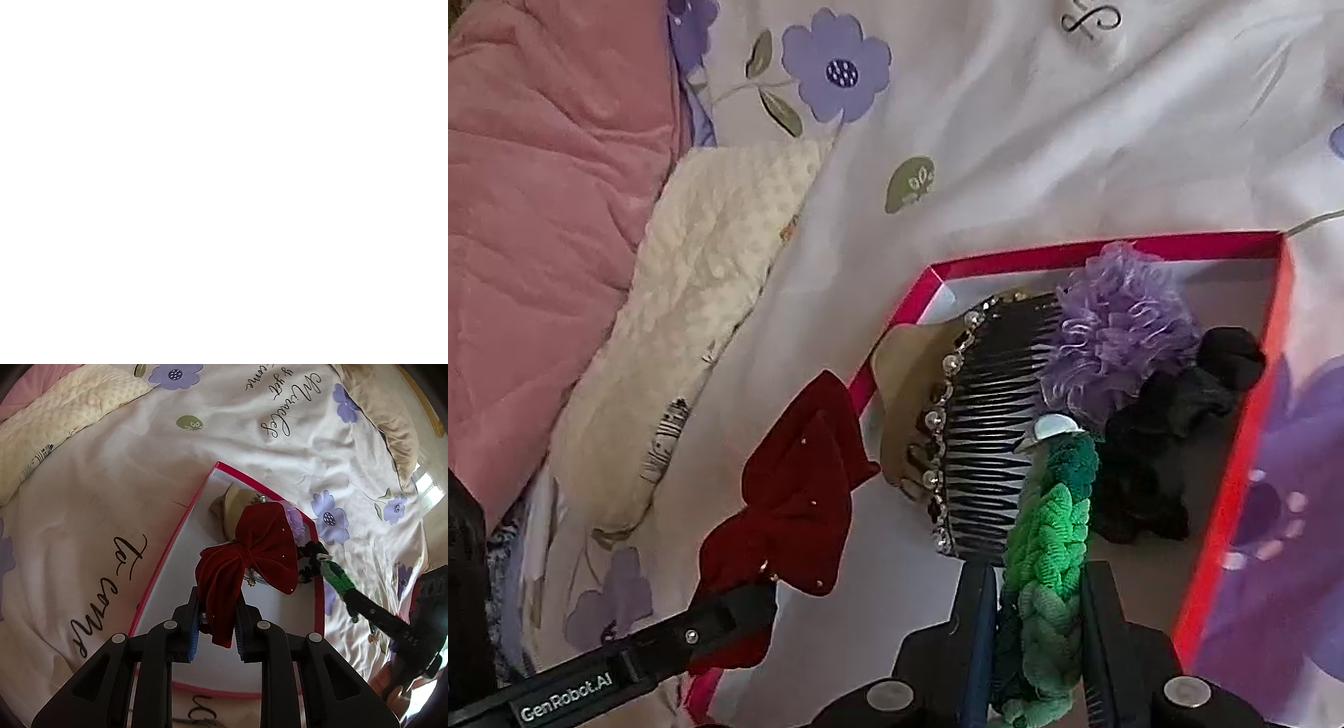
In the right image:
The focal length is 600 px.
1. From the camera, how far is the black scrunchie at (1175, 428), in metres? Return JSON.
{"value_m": 0.167}
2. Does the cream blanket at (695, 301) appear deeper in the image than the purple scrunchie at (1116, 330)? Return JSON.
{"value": true}
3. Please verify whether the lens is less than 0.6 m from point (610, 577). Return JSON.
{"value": true}
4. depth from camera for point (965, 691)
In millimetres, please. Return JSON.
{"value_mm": 75}
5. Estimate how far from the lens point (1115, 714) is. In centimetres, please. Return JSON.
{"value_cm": 6.7}
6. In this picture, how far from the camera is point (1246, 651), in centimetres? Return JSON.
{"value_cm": 14.3}
